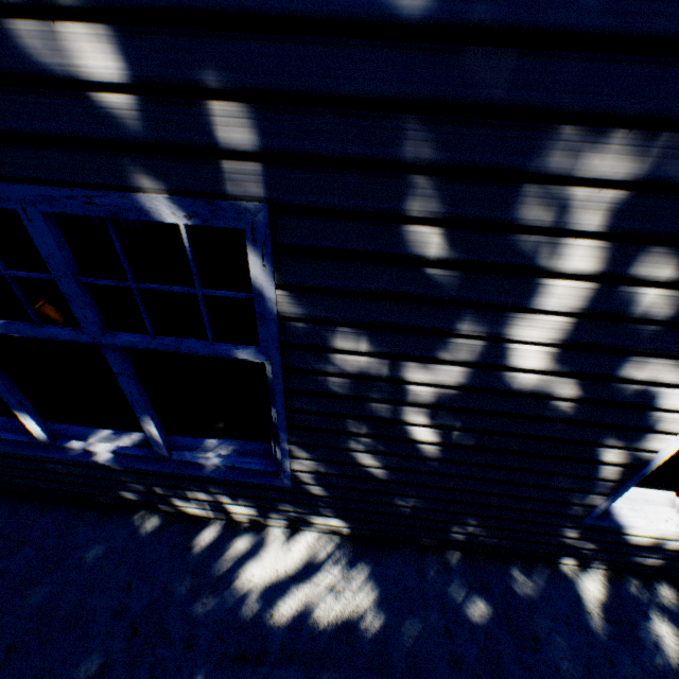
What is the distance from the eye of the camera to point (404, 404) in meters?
1.86

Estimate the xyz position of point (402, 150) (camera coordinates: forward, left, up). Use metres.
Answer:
(1.10, -0.20, 0.61)

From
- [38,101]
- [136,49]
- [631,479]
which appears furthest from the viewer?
[631,479]

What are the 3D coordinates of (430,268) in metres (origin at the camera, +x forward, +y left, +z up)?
(1.34, -0.36, 0.28)

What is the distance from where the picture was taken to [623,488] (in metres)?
2.12

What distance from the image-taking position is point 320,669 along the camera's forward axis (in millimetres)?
2369

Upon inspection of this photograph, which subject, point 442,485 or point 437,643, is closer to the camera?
point 442,485

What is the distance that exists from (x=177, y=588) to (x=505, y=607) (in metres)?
2.60

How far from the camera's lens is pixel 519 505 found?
7.90ft

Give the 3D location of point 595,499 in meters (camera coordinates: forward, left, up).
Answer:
(2.26, -1.70, -1.06)

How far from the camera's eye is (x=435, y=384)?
1742mm

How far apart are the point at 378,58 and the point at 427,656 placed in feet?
11.3

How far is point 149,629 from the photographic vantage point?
249 cm

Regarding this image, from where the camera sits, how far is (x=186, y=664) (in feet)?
7.73

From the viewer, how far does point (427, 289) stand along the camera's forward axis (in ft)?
4.60

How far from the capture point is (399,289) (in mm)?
1415

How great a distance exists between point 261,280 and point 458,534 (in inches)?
104

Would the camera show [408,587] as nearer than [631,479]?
No

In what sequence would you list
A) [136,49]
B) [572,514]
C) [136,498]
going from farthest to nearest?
[136,498] > [572,514] > [136,49]

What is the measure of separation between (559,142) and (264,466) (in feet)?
8.21

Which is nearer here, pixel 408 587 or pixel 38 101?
pixel 38 101

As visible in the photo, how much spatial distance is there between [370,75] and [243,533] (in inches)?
132

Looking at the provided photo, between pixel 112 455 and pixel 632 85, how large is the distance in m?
3.45
